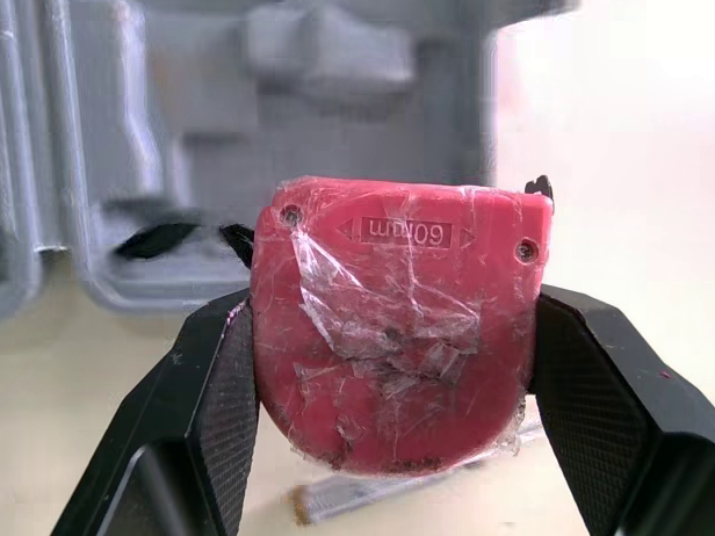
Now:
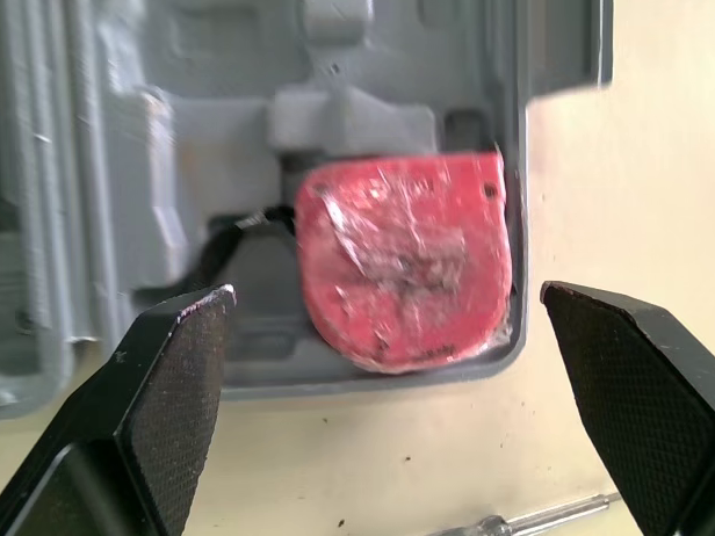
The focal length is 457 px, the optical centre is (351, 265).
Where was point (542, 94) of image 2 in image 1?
[513, 21]
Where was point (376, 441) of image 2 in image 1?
hidden
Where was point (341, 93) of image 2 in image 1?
[317, 11]
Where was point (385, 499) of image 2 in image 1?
hidden
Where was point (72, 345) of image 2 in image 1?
[40, 253]
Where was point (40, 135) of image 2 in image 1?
[3, 30]
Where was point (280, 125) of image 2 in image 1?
[255, 45]
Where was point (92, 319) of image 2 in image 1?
[61, 227]
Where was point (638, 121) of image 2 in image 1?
[601, 62]
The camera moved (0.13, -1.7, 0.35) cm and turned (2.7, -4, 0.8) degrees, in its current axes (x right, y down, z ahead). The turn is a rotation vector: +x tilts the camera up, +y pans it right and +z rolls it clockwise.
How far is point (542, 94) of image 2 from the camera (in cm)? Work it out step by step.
Same point in image 1: (513, 21)
Lens distortion: small
With the camera's turn undone = (513, 21) rotated by (-2.7, 4, -0.8) degrees = (542, 39)
Shift in y = 39 - 94 = -55 px
Pixels from centre = 39 - 265 = -226 px
Depth = (focal length × move down - pixels from centre × move ahead) / shift = (457 × (-1.7) - (-226) × 0.35) / (-55) = (-776.9 - (-79.1)) / (-55) = -697.8 / (-55) = 12.7 cm
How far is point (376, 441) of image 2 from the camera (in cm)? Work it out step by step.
Same point in image 1: hidden, so can't triangulate
Depth by eye ≈ 15.1 cm
